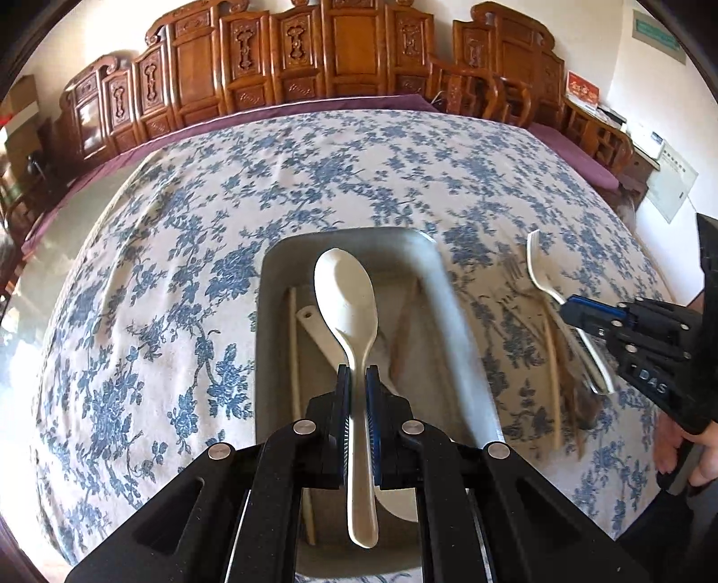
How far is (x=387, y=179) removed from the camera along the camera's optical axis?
33.0 cm

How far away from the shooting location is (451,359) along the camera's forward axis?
186mm

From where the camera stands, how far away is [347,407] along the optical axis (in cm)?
9.4

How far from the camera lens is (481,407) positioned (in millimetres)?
136

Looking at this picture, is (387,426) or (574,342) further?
(574,342)

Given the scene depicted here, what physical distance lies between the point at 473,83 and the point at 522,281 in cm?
81.8

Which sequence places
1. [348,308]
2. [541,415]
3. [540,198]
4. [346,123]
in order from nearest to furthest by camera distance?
[348,308]
[541,415]
[540,198]
[346,123]

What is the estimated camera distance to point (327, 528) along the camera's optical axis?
5.11 inches

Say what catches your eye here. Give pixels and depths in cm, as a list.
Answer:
- cream plastic spoon (346, 296): 12.7 cm
- grey utensil tray (269, 287): 18.0 cm

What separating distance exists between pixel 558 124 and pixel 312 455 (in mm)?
1776

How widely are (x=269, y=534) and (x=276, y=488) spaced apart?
14mm

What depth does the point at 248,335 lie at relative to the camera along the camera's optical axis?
0.677 ft

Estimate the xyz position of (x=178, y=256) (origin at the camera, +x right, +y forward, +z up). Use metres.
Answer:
(-0.199, 0.255, 0.054)

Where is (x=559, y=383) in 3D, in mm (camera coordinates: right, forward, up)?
(170, 181, -66)

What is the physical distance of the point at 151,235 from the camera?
0.914ft

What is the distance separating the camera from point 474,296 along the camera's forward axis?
231mm

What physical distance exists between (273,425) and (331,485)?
8.3 cm

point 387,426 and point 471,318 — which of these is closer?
point 387,426
